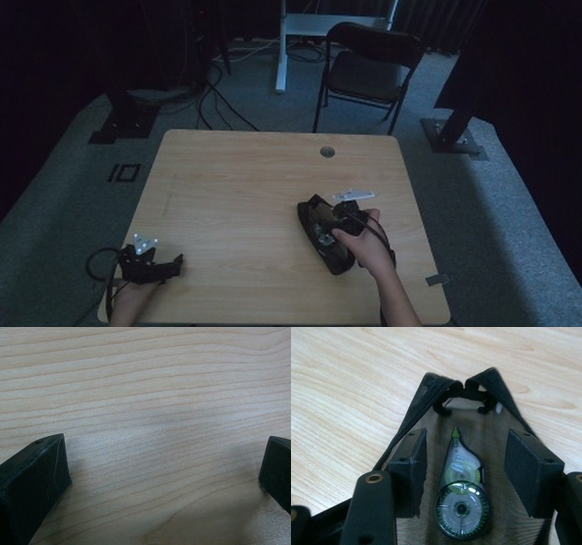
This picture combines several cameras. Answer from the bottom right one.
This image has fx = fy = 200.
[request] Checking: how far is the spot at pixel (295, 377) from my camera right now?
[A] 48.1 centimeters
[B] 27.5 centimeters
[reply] B
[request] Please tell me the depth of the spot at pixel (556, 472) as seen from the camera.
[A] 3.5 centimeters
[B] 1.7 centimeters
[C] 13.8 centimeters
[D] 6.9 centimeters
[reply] D
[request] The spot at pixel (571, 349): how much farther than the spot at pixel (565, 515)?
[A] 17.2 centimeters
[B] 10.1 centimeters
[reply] A
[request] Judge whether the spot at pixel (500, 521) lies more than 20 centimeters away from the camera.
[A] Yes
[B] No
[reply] B
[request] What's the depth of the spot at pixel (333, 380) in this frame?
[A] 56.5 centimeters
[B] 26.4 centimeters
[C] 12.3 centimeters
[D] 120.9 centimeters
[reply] B
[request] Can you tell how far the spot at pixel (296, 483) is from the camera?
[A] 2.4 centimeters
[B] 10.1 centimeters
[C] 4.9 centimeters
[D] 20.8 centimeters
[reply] D
